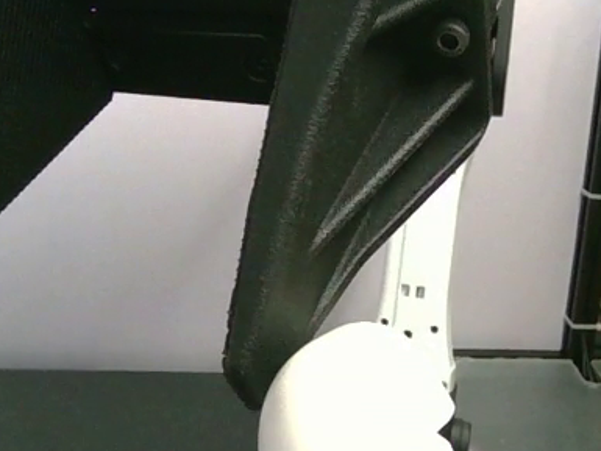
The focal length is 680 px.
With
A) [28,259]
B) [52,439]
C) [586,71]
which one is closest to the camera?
[52,439]

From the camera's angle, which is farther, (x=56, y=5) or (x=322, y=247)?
(x=56, y=5)

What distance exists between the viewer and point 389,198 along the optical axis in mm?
123

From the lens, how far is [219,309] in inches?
32.10

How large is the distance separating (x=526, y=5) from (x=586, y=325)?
378 millimetres

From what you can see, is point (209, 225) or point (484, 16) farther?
point (209, 225)

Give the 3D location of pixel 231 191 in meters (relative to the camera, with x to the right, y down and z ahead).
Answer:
(-0.075, -0.039, 0.768)

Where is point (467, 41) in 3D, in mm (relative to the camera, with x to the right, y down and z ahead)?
(30, -33, 119)

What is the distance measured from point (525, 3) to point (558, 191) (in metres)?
0.216

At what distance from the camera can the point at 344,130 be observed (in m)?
0.108

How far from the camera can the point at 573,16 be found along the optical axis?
2.287 feet

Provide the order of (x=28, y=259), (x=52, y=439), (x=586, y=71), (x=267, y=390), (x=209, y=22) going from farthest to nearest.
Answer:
1. (x=28, y=259)
2. (x=586, y=71)
3. (x=52, y=439)
4. (x=209, y=22)
5. (x=267, y=390)

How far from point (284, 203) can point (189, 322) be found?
2.438ft

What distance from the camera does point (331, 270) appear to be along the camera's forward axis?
0.113 meters

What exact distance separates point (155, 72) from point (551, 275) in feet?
2.350

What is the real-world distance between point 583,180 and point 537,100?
110mm

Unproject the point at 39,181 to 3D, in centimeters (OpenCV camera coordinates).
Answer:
(-28.4, -4.9, 77.4)

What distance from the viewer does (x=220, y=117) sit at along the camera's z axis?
742 mm

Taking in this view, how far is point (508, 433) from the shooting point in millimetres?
669

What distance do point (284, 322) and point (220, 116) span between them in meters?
0.657

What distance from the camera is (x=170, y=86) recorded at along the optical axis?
0.169m

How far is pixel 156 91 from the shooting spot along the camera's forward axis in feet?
0.565

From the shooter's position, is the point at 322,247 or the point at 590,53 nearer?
the point at 322,247
